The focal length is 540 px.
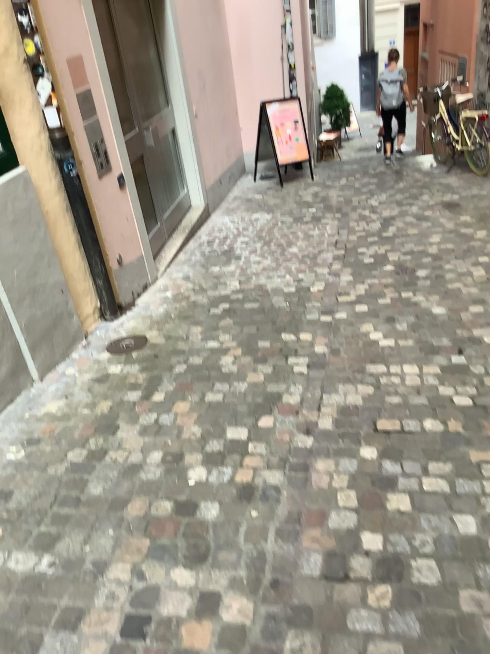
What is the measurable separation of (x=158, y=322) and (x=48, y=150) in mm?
1244

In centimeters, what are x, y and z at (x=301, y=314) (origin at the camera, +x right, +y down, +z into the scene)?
(37, -4, 352)

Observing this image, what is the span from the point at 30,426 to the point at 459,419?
196cm

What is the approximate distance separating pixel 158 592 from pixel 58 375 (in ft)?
5.51

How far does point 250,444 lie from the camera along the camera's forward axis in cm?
231

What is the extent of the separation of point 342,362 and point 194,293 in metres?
1.54

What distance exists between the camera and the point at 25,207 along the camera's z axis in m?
2.96

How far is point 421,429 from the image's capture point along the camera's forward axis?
7.60 ft

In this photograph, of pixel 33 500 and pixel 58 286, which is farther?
pixel 58 286

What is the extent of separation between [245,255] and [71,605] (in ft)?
11.6

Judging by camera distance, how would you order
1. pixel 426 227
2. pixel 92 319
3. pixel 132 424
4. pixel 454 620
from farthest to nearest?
1. pixel 426 227
2. pixel 92 319
3. pixel 132 424
4. pixel 454 620

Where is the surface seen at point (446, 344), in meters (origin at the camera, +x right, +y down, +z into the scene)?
(1.10, 0.14, 2.94)

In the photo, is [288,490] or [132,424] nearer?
[288,490]

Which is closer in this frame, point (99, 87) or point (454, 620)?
point (454, 620)

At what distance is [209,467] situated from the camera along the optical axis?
2.19 m

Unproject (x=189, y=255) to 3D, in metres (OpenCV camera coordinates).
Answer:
(-0.51, -0.59, 4.99)

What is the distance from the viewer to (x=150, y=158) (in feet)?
15.6

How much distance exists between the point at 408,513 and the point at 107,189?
297cm

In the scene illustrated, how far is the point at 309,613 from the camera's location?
1573 mm

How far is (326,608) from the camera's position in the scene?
159 centimetres

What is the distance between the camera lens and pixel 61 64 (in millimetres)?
3322

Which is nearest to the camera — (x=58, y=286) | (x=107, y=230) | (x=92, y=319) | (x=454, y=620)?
(x=454, y=620)

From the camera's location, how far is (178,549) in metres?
1.81
